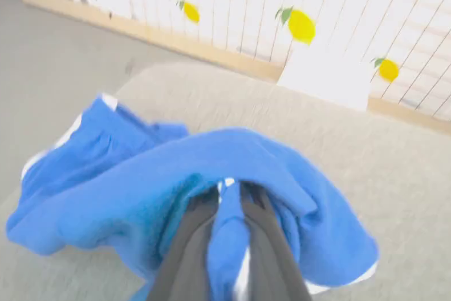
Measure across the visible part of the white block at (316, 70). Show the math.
Physical size: about 22.1 cm
Endpoints: (288, 61), (369, 87)
Size in the image = sqrt((369 - 288)^2 + (87 - 61)^2) = 85 px
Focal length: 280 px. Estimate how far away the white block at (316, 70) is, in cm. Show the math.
Depth = focal length * physical size / size in the image = 280 * 22.1 / 85 = 72.8 cm
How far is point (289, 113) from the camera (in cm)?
31.0
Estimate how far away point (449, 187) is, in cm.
25.4
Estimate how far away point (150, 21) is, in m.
0.943
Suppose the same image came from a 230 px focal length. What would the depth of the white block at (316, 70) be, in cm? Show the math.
Depth = focal length * physical size / size in the image = 230 * 22.1 / 85 = 59.8 cm
